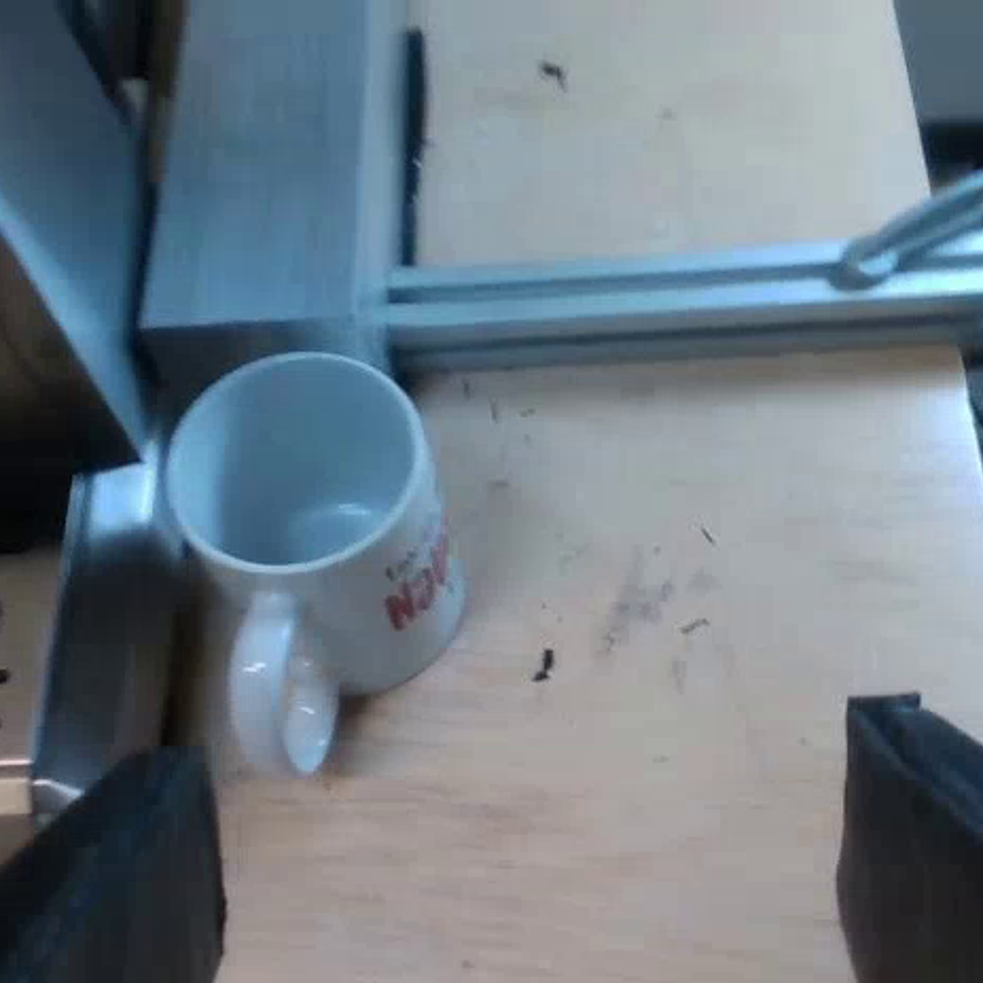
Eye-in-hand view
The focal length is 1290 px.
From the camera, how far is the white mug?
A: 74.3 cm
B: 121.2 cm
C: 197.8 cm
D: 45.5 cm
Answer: D
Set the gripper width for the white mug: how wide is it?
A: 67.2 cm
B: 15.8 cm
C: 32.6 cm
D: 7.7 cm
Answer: D
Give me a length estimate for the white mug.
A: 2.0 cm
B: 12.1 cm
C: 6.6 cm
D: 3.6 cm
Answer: B
